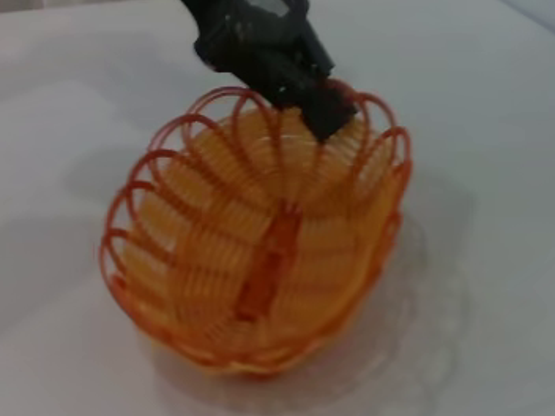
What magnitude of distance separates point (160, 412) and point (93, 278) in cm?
9.9

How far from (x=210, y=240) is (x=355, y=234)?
6.6 centimetres

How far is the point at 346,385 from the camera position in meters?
0.379

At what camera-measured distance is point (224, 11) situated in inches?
16.29

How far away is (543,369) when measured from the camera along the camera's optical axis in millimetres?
386

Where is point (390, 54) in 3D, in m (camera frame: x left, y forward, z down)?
(-0.081, 0.682, -0.110)

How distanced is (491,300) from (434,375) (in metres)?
0.061

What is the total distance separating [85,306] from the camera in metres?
0.427

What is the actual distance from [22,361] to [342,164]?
0.169 metres

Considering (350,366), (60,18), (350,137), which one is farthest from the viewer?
(60,18)

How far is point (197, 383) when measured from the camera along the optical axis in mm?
381

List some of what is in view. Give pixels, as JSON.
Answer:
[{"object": "basket", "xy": [249, 249]}]

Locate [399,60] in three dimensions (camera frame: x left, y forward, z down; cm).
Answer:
(-8.6, 67.3, -10.4)

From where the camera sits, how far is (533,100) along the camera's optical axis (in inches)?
24.18

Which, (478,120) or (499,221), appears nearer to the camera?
(499,221)

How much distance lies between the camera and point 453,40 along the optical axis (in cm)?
70.7

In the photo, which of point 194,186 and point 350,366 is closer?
point 350,366

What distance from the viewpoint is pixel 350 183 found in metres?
0.450
